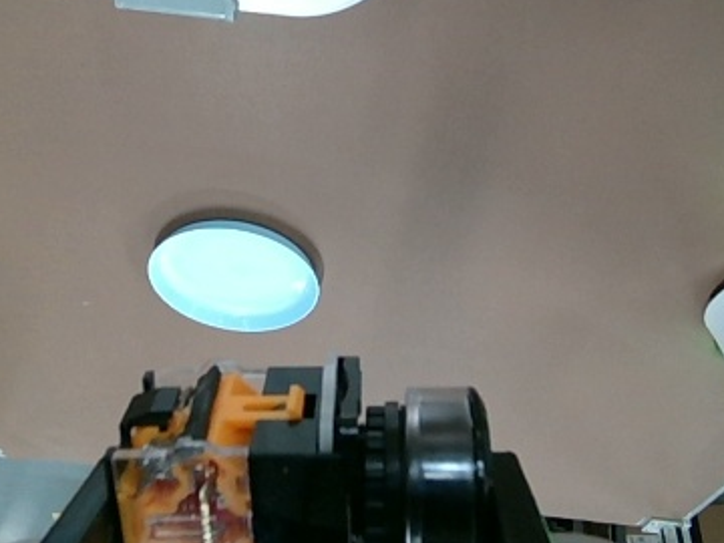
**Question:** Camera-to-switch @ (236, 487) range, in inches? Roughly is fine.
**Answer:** 5 inches.

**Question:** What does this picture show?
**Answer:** It shows a black and orange electrical-looking part with a silver ring close to the camera, above a brownish surface with a pale round object on it.

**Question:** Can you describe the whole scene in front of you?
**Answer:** A plain brownish surface fills most of the view, with a pale blue-white round object lying on it left of centre. In front, at the bottom, is a black device with a clear and orange section on the left and a shiny silver ring on the right. Parts of other pale objects show at the top and right edges.

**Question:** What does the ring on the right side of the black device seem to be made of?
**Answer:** It looks like shiny metal.

